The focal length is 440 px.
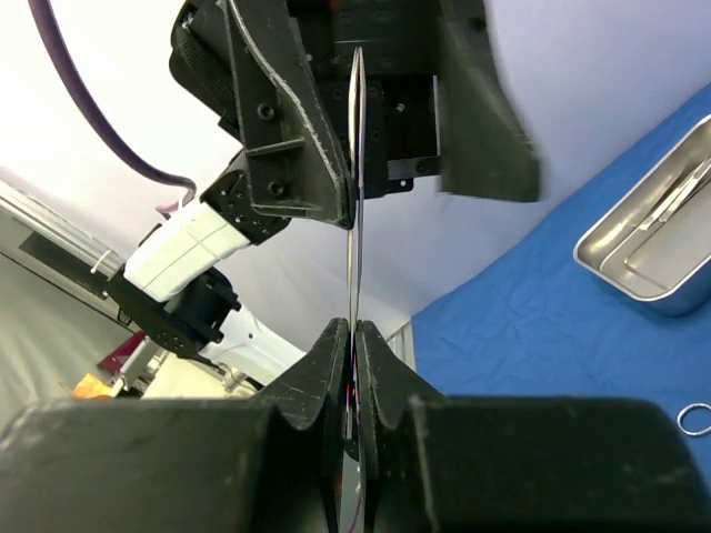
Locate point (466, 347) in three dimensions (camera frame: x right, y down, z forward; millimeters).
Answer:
(176, 128, 681)

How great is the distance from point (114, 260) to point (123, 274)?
363mm

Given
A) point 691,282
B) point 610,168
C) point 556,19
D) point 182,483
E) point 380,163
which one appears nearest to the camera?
point 182,483

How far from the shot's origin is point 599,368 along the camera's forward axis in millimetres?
472

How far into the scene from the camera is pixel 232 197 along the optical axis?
0.323 meters

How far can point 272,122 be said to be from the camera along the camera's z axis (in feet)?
0.565

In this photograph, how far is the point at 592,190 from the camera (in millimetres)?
669

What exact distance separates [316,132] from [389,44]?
8.1 cm

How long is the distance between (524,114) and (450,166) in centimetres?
58.0

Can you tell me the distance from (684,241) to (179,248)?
0.535m

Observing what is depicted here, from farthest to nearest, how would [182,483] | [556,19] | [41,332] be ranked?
[41,332] > [556,19] > [182,483]

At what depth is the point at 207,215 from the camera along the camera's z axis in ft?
1.146

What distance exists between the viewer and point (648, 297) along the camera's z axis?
43.5 cm

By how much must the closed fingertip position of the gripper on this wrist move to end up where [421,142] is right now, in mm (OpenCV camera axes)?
(35, -77, 57)

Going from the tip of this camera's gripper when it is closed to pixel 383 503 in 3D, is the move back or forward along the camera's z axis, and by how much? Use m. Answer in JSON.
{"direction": "back", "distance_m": 0.091}

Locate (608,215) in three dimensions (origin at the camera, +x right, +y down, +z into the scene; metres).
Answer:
(0.320, -0.062, 0.545)

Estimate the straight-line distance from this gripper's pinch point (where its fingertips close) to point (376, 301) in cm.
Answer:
72.4

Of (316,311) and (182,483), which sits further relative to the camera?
(316,311)

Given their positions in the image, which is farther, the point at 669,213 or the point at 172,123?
the point at 172,123

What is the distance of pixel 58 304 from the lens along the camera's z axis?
2.168m

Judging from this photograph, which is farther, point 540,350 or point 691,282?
point 540,350

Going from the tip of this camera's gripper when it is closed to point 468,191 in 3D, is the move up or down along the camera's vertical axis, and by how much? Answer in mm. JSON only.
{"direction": "up", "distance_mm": 46}

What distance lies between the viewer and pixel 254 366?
1.732ft

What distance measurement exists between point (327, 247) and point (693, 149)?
55.2 centimetres

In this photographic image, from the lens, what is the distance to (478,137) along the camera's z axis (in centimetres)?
14.9

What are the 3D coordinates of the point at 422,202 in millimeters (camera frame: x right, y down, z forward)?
(120, -107, 755)

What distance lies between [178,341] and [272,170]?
0.367 metres
